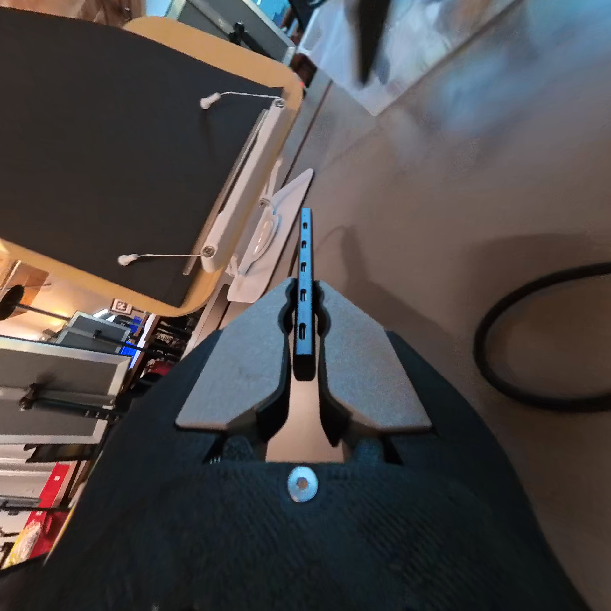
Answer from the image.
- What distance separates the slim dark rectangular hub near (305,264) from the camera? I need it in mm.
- ~139 mm
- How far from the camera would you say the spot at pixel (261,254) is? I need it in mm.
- ~401 mm
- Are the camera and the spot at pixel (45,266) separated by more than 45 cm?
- Nope
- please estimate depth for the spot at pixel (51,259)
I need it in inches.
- ~10.3 in
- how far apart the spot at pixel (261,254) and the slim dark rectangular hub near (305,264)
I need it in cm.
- ~27.8 cm
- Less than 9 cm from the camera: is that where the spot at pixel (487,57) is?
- Nope
